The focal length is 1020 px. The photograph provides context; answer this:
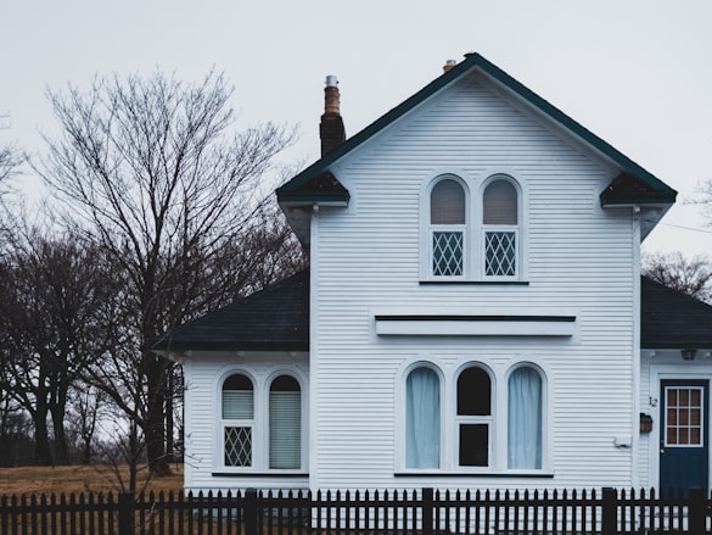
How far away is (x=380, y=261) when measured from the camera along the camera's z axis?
18.5 meters

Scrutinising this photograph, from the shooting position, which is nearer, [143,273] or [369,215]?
[369,215]

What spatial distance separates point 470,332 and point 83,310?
34655mm

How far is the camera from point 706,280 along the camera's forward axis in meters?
74.3

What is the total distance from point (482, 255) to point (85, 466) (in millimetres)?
25042

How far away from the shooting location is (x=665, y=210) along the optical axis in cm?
1792

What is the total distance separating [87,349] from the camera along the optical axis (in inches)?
1857

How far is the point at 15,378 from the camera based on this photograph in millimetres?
50819

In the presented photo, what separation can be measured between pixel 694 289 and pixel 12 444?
46.7 metres

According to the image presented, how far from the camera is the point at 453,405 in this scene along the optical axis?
60.0ft

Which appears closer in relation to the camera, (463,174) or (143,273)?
(463,174)

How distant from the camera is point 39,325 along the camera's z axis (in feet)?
157

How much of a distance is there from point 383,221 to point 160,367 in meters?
18.5

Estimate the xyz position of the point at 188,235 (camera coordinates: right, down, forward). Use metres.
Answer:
(-5.66, -1.05, 35.58)

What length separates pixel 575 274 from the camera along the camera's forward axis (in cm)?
1811

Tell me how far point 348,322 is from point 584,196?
4.85 metres

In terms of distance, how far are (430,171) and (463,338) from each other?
3.08 m

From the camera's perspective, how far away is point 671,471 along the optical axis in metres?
19.3

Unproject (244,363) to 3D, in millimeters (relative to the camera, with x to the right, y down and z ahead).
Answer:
(-2173, 1893, 20214)

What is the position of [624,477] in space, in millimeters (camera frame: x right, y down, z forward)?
(4829, 3765, 17730)
